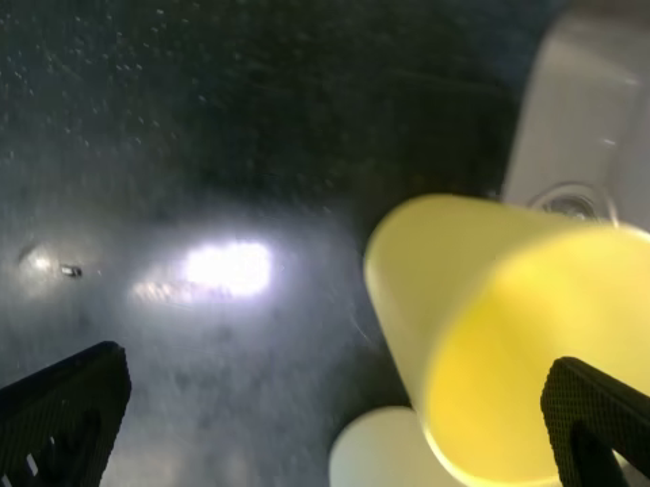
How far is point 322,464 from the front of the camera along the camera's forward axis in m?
0.205

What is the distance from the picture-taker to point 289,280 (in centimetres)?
17.5

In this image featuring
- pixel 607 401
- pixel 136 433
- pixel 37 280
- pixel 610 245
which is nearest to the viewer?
pixel 607 401

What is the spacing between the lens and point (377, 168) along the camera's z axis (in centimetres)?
17.2

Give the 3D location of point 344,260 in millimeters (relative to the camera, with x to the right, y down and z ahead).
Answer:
(8, 7, 178)

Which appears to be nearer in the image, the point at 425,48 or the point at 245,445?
the point at 425,48

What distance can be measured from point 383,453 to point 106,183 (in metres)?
0.158

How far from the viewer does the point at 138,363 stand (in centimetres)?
17.0

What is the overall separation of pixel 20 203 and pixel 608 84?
231mm

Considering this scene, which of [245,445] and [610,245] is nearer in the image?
[610,245]

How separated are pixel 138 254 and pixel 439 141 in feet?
0.403

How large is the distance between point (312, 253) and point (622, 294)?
4.01 inches

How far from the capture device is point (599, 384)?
0.081 m

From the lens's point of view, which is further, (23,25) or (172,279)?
(172,279)

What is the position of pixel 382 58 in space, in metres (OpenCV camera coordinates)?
(0.021, -0.067, 0.161)

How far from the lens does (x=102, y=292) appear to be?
0.159 meters

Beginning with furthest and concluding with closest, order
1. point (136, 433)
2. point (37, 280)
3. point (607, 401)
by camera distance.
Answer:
point (136, 433) → point (37, 280) → point (607, 401)

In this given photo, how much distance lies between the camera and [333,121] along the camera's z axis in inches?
6.40

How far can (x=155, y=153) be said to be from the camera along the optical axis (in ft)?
0.495

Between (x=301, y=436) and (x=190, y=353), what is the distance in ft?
0.215

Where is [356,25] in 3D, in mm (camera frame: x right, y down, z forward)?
(11, -77, 155)

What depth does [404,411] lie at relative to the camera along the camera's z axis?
20.6cm

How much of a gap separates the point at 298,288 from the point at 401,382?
0.069m
